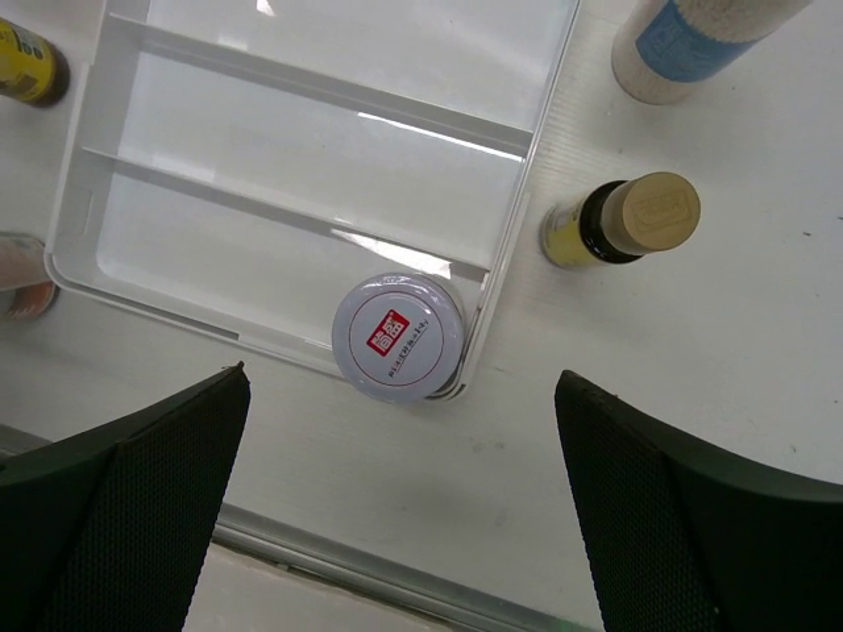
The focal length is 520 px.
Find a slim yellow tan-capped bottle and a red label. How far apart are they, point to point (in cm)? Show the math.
Slim yellow tan-capped bottle: pixel (33, 66), depth ≈ 31.5 cm
Red label: pixel (393, 325), depth ≈ 23.8 cm
Difference across the image ≈ 27.7 cm
Depth difference = 31.5 - 23.8 = 7.7 cm
Total distance = √(difference across the image² + depth difference²) = √(27.7² + 7.7²) = 28.8 cm
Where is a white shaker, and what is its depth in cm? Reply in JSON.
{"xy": [675, 45], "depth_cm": 24.6}
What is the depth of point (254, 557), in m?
0.373
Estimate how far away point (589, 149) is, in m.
0.322
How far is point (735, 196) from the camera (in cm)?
31.9
